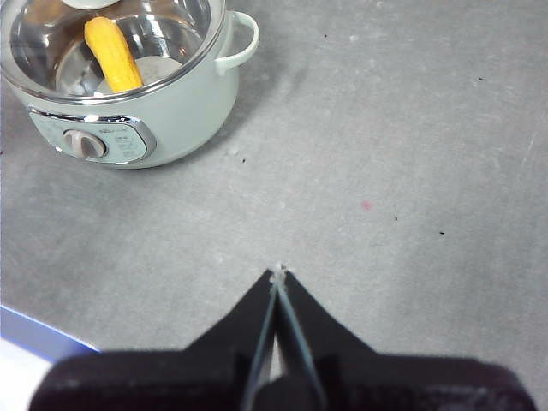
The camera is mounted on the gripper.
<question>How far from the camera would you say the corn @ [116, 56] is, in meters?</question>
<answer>0.441</answer>
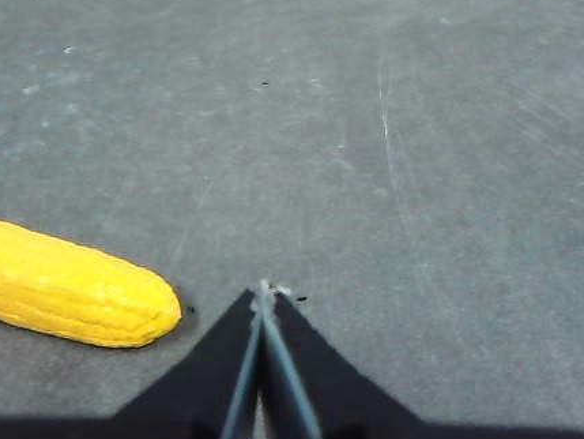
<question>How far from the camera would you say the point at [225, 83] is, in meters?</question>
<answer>0.486</answer>
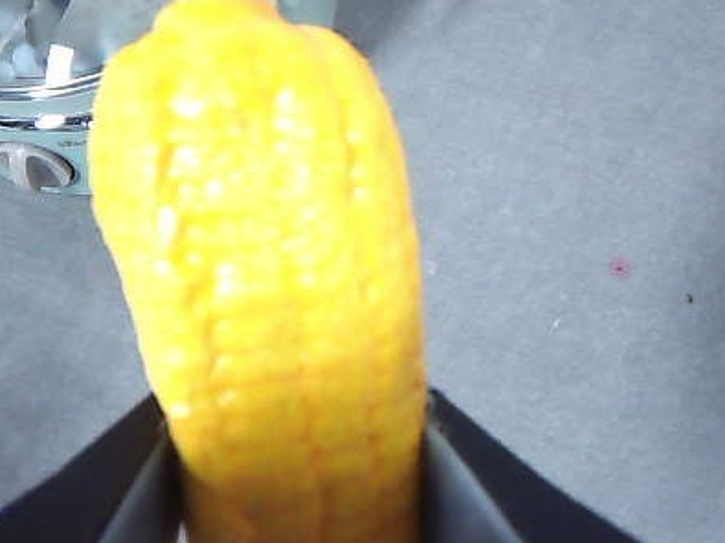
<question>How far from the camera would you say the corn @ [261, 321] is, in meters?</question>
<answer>0.098</answer>
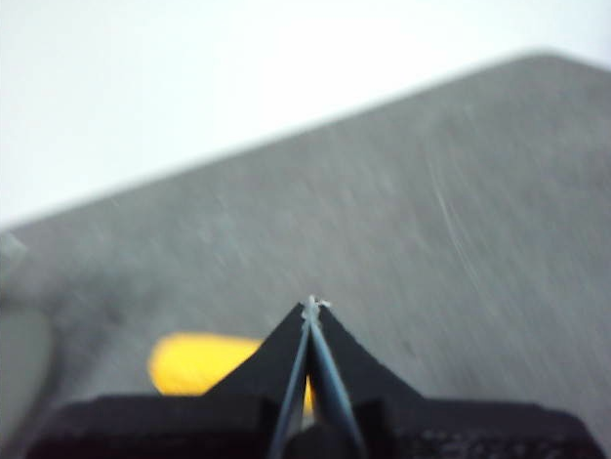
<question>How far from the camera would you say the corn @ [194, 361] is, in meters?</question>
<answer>0.309</answer>
